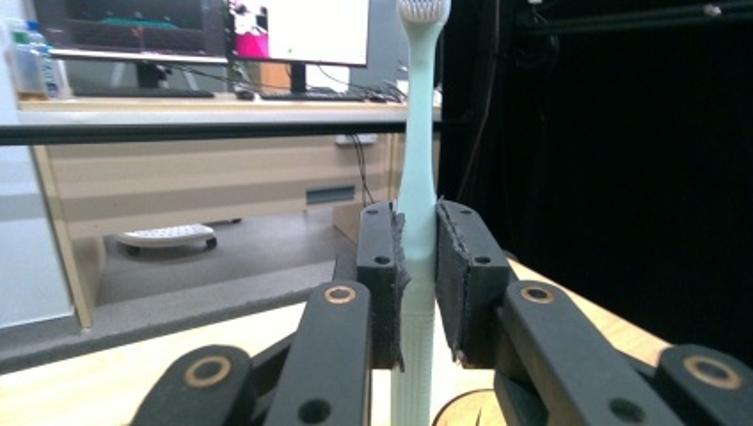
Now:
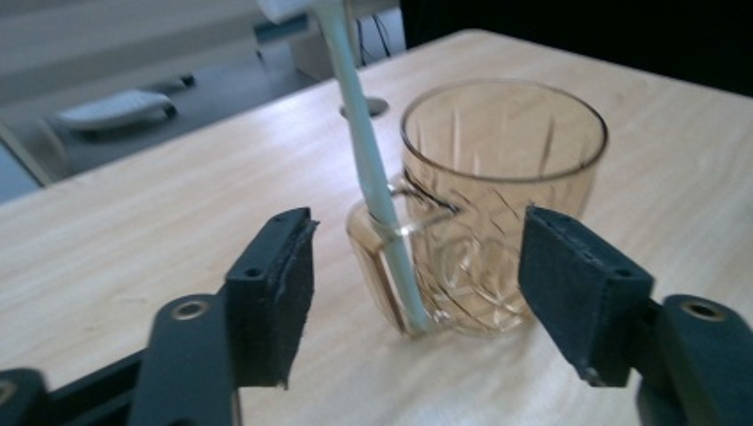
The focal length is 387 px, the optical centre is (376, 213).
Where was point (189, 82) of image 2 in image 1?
[236, 221]
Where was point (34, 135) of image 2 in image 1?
[86, 245]
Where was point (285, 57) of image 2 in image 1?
[326, 216]
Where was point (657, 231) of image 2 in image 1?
out of view
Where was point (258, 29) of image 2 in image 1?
[309, 192]
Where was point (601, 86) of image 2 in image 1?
[621, 349]
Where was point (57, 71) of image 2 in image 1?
[132, 200]
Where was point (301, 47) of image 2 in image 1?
[342, 210]
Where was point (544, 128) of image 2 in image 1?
out of view
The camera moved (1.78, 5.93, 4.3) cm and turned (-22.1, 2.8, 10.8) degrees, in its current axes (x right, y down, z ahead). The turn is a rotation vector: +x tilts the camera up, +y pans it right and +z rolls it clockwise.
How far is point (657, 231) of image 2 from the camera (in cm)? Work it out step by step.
Match in image 1: out of view, so can't triangulate
Depth by eye: about 23.2 cm
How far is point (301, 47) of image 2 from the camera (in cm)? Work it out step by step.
Match in image 1: (342, 210)
Lens distortion: small
Without the rotation = (342, 210) rotated by (22.1, -2.8, -10.8) degrees = (304, 62)
Parallax in y = 62 - 47 = 15 px
Pixels from centre = 62 - 213 = -151 px
Depth = (focal length * move down - pixels from centre * move ahead) / parallax = (387 * 5.93 - (-151) * 4.3) / 15 = (2294.91 - (-649.3)) / 15 = 2944.21 / 15 = 196.3 cm
